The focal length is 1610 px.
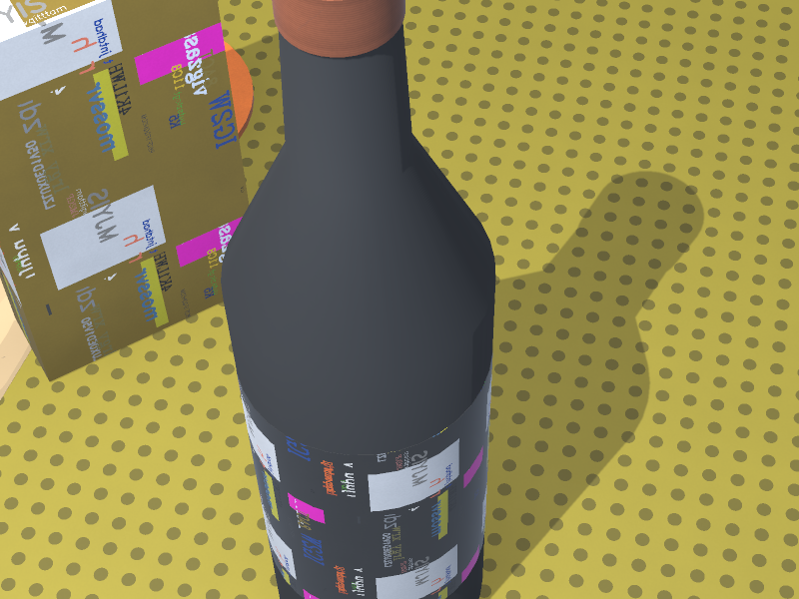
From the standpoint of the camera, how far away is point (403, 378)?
1.388 ft

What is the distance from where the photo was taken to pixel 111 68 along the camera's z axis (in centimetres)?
54.0

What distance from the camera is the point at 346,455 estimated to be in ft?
1.481

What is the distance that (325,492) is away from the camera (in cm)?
47.2

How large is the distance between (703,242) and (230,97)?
0.725 ft

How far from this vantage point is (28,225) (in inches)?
22.59

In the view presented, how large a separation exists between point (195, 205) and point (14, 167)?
84mm

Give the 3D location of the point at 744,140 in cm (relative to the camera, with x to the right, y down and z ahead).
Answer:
(15.3, -7.1, 71.5)

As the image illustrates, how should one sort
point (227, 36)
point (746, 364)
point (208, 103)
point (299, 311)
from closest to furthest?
1. point (299, 311)
2. point (208, 103)
3. point (746, 364)
4. point (227, 36)

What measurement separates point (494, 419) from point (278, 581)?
11.5cm

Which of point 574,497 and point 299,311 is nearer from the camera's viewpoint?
point 299,311

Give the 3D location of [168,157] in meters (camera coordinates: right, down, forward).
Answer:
(-0.084, -0.052, 0.586)

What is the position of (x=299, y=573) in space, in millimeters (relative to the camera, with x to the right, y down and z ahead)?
(-33, 91, 531)

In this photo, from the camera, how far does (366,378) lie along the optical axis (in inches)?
16.56

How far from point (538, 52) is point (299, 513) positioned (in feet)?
1.080

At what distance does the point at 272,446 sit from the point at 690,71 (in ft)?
1.161

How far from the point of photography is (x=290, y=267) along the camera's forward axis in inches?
16.12

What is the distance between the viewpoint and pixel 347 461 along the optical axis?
1.489 ft

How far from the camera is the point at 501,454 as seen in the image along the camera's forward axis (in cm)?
62.3

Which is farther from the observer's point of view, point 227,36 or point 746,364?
point 227,36

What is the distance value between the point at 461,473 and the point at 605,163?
26.0 cm

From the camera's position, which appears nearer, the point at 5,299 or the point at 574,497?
the point at 574,497

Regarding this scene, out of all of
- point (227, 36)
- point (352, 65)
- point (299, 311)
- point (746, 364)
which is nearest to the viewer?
point (352, 65)
